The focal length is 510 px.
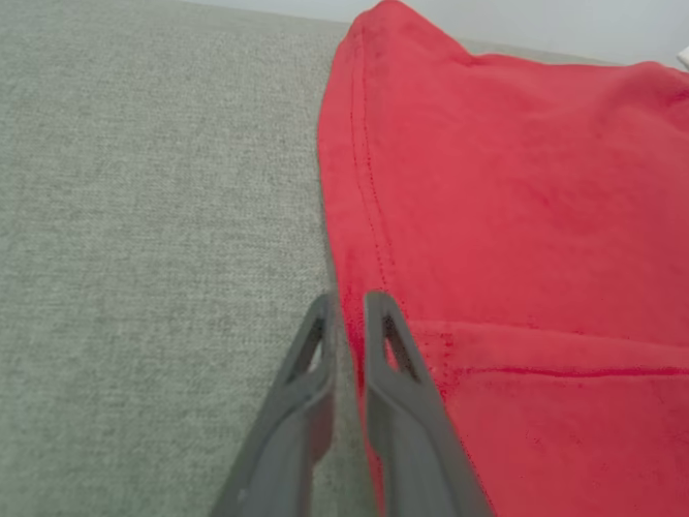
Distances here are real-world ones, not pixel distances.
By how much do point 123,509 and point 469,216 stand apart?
126mm

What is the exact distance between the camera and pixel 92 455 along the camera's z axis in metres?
0.099

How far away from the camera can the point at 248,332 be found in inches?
4.90

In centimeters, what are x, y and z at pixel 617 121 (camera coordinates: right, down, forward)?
(11.5, -5.8, 21.4)

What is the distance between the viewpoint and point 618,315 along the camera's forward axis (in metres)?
0.146

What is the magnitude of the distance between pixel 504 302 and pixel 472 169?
58 millimetres

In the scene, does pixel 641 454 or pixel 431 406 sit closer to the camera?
pixel 431 406

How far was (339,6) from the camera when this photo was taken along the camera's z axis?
16.32 inches

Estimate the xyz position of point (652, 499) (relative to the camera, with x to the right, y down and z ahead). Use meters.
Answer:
(0.070, 0.054, 0.108)

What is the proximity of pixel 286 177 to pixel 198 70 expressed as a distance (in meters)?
0.073

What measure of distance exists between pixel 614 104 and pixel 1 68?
24.4 centimetres

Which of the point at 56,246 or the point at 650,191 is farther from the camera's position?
the point at 650,191

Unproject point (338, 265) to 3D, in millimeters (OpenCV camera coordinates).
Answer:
(-2, 2, 143)

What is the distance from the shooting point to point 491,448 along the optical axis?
0.110 metres

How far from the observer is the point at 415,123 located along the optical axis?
0.624 feet

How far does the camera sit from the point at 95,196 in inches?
5.75

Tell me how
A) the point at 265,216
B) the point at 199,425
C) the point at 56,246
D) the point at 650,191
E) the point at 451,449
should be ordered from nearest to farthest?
the point at 451,449
the point at 199,425
the point at 56,246
the point at 265,216
the point at 650,191

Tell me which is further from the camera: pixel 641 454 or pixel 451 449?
pixel 641 454

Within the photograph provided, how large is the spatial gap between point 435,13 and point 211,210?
0.351 m

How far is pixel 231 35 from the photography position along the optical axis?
0.237 meters

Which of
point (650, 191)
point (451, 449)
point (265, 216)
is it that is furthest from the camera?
point (650, 191)

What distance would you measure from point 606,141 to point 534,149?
3.4 cm

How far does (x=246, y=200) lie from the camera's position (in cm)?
15.6
